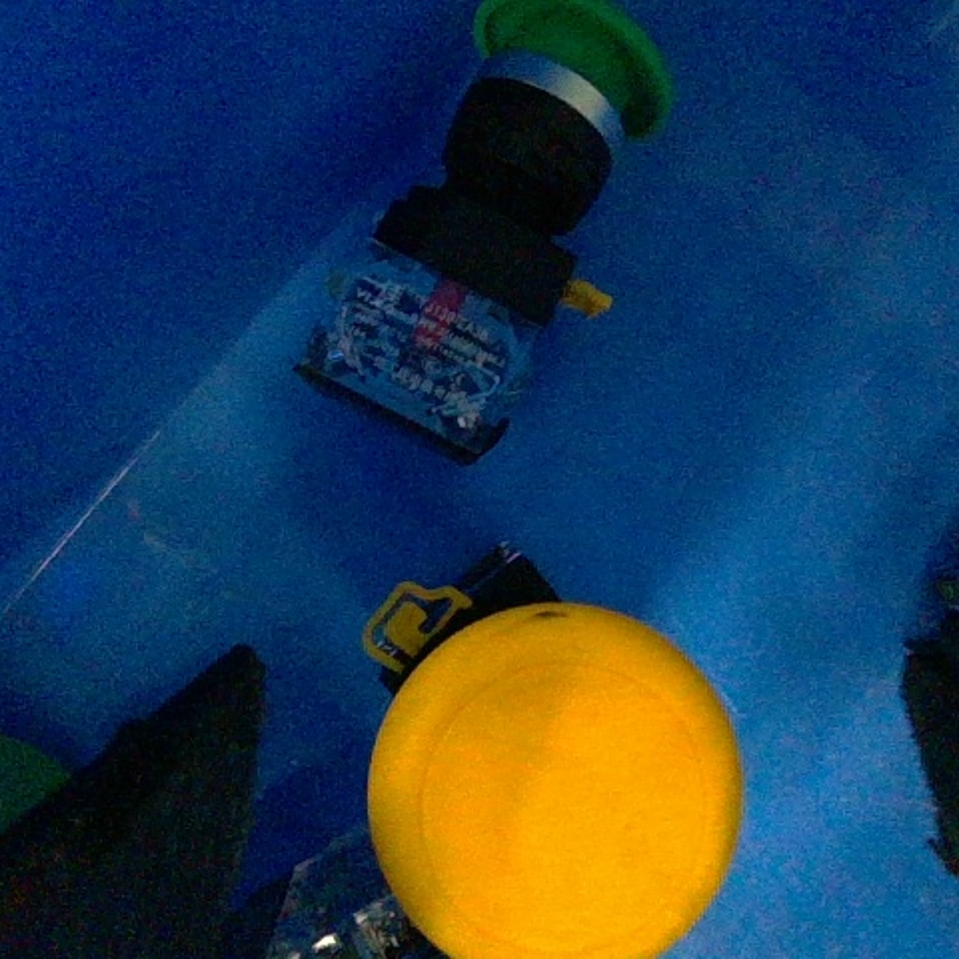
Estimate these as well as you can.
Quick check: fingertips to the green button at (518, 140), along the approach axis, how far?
It's 2.4 in.
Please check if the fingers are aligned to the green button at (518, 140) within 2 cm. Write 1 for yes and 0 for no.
0
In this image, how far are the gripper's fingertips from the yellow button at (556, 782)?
Roughly 1.0 in.
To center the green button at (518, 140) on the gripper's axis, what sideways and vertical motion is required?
It's 0.2 in to the left and 2.1 in up.
